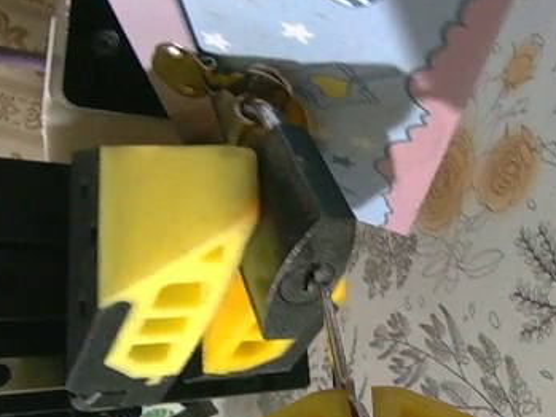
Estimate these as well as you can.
Between the point at <403, 244> and the point at <204, 206>, the one that lies farther from the camera is the point at <403, 244>.
Comparing how far the point at <257, 223> and the point at <133, 365> are from the camera, the nearer is the point at <257, 223>.
Measured from the camera, the farther of the point at <66, 272> and the point at <343, 226> is the point at <66, 272>.
From the viewpoint of this photo, the point at <512, 371> is 17.1 centimeters away.
The distance of the point at <257, 223> from the point at <343, 226> is about 2.1 centimeters.
A straight line from the point at <133, 365> to the point at <403, 244> would be 13.9 centimeters long.
Measured point to point, the point at <512, 371> and the point at <66, 272> are 12.6 centimeters apart.
